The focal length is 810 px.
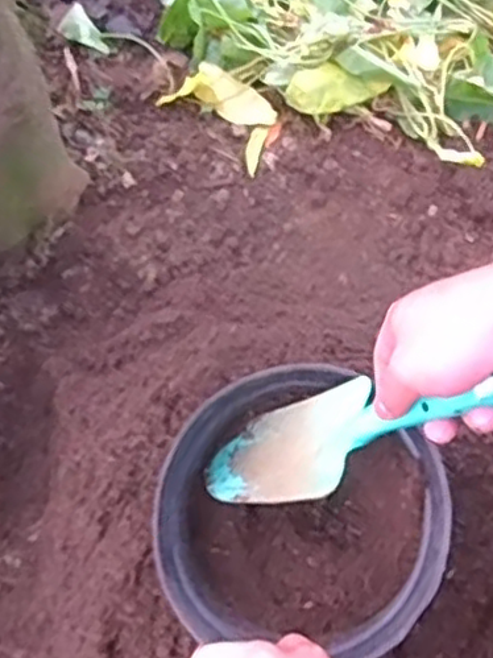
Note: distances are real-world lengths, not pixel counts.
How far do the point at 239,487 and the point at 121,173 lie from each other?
1.401ft

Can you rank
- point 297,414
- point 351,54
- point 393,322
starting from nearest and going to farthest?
point 393,322, point 297,414, point 351,54

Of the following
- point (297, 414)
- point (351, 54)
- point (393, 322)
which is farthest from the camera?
point (351, 54)

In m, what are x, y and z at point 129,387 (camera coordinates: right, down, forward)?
(-0.089, 0.042, 0.666)

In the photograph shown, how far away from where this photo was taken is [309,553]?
1.808ft

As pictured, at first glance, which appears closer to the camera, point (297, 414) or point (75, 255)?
point (297, 414)

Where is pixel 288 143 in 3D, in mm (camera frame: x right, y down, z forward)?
(42, -192, 824)

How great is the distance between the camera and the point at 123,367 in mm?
698

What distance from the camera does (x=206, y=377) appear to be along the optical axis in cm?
60.5

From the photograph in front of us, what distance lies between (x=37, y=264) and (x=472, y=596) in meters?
0.504

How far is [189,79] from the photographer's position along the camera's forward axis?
834 mm

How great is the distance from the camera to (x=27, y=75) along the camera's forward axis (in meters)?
0.652

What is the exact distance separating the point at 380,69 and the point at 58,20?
41.6cm

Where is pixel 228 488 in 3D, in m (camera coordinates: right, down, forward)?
(-0.009, 0.098, 0.537)

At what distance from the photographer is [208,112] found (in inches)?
33.61

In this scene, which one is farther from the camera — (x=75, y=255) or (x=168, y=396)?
(x=75, y=255)

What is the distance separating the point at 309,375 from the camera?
54.0 centimetres

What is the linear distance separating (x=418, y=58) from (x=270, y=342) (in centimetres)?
35.0

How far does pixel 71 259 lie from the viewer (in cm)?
83.1

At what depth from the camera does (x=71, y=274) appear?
82.5 cm

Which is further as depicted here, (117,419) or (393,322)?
(117,419)

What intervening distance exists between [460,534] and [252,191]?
1.247 ft

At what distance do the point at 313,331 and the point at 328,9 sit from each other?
360mm
